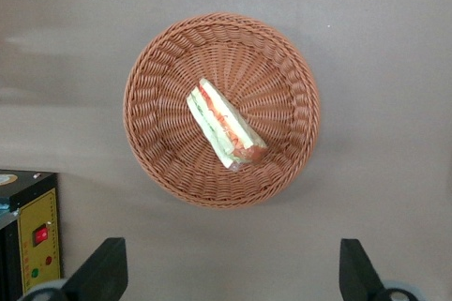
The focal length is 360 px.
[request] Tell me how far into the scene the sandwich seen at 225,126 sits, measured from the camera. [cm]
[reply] 49.9 centimeters.
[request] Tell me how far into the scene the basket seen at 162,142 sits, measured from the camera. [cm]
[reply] 59.0 centimeters.
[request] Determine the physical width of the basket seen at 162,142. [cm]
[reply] 29.1 centimeters, roughly.
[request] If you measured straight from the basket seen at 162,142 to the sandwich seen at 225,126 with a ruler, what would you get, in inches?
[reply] Estimated: 5.7 inches.
